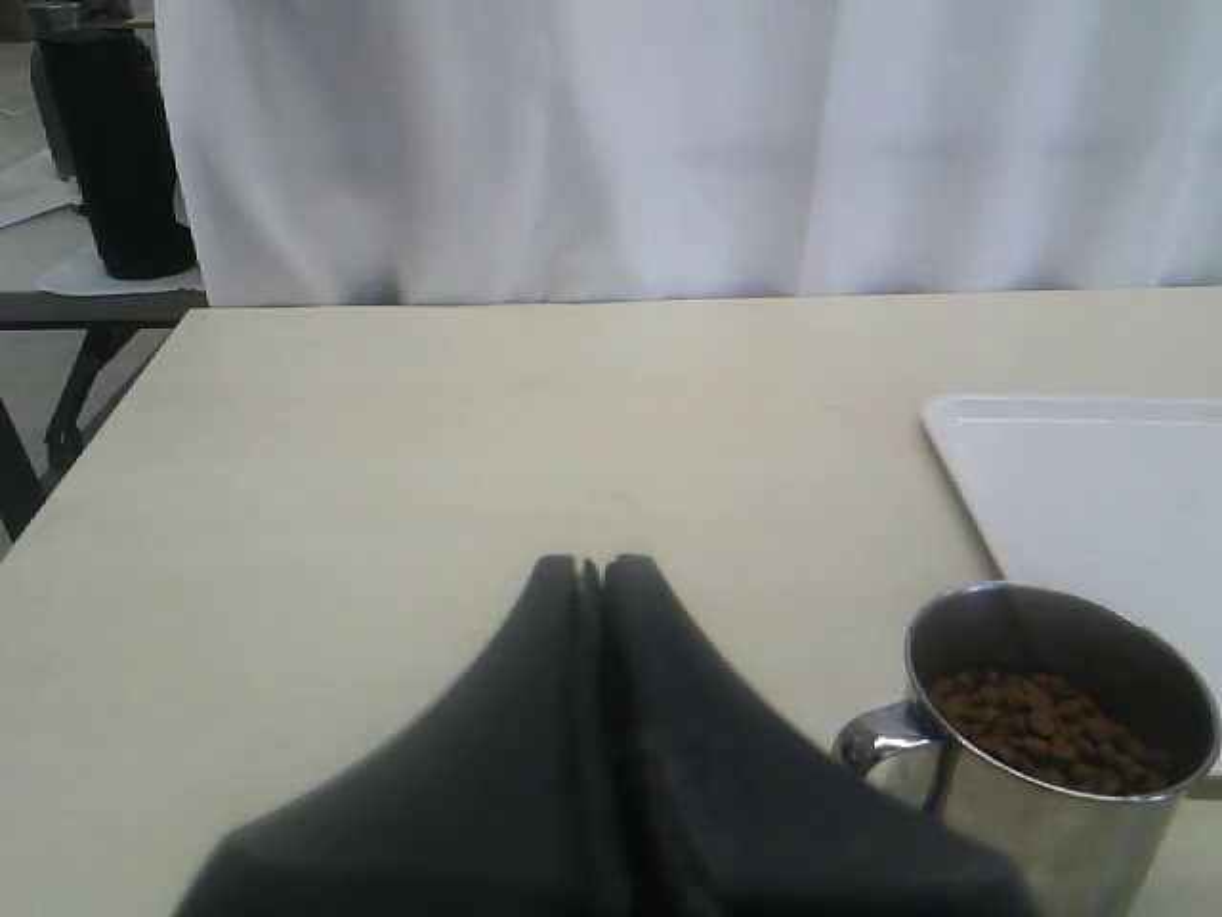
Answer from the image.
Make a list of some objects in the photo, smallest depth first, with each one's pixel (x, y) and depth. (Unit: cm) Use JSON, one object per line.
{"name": "stainless steel mug", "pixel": [1077, 854], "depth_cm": 24.4}
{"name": "brown pet food", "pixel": [1039, 725], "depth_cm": 28.3}
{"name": "white tray", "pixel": [1116, 503], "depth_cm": 46.2}
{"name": "white curtain", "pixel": [449, 151], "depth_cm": 60.5}
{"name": "black cylindrical container", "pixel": [104, 85], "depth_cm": 66.7}

